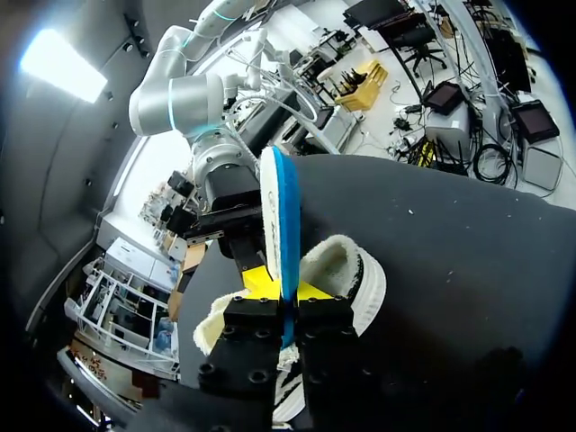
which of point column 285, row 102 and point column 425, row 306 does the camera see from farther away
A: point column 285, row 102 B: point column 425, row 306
A
